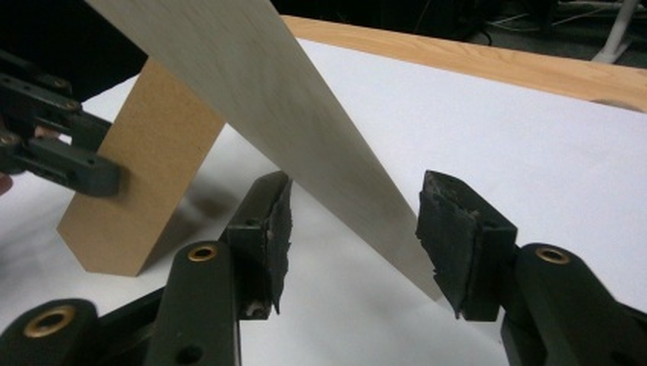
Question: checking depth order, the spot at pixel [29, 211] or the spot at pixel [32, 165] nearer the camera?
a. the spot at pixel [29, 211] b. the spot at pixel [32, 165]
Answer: b

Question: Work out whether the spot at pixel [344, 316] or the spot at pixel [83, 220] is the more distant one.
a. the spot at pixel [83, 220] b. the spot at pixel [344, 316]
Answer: a

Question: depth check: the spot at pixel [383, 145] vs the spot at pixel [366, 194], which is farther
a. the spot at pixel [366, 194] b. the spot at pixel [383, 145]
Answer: b

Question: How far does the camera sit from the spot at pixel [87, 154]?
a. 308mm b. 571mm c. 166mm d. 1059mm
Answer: c

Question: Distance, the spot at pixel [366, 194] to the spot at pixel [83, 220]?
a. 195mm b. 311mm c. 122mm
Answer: a

